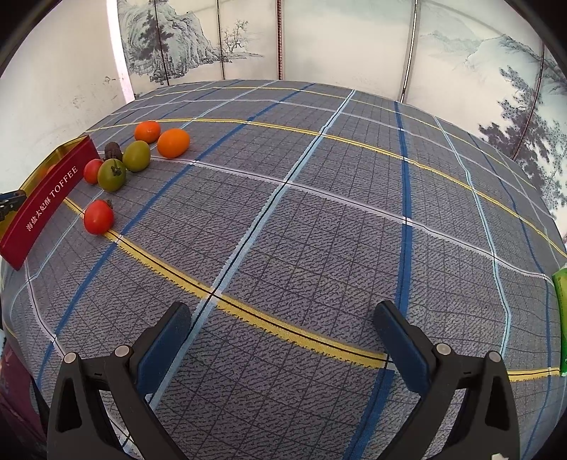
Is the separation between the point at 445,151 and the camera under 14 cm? Nope
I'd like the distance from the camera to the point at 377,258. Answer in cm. The depth is 13.4 cm.
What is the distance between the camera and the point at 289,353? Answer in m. About 0.101 m.
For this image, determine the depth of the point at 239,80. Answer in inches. I'd say 19.4 in.
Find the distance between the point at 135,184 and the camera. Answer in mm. 191 mm.
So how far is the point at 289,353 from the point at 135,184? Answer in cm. I get 21.9 cm.
